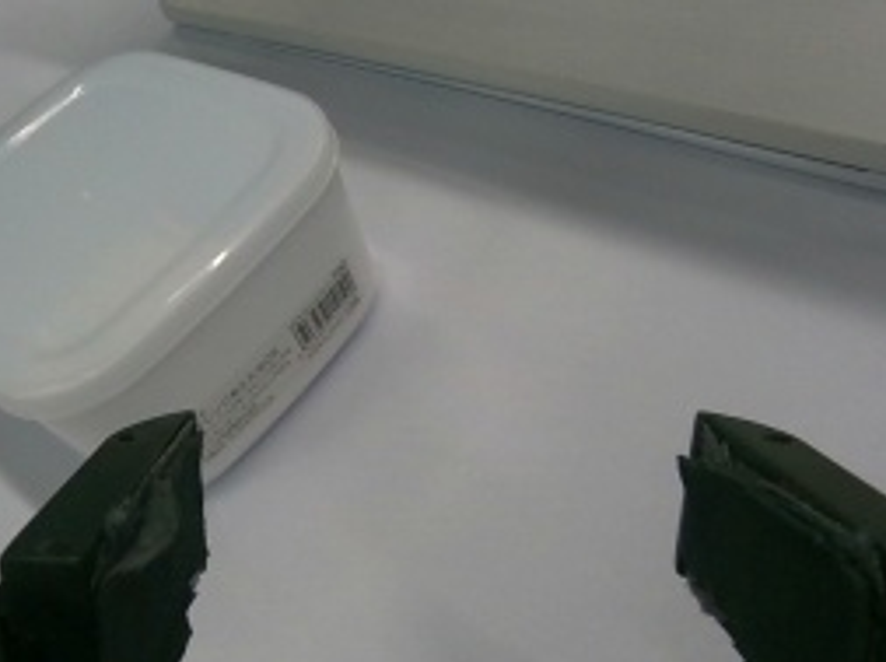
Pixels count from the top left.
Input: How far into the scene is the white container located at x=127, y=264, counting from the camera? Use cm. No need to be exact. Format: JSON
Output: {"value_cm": 19}
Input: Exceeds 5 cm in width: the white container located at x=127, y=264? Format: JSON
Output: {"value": true}
